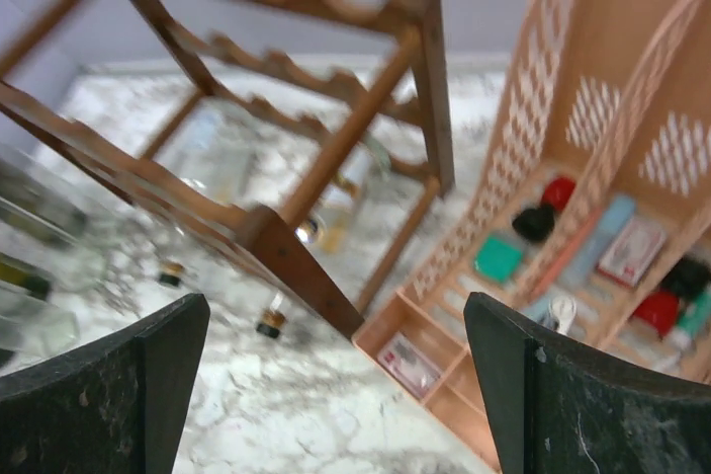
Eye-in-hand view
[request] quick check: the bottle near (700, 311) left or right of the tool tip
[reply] Right.
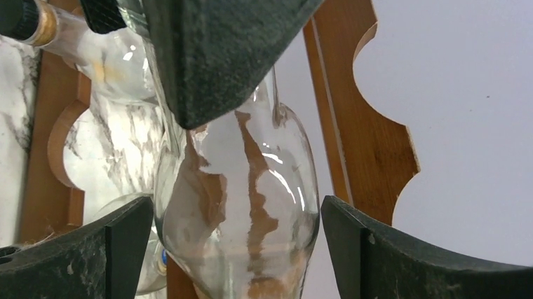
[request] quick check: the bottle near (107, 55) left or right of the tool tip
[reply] Left.
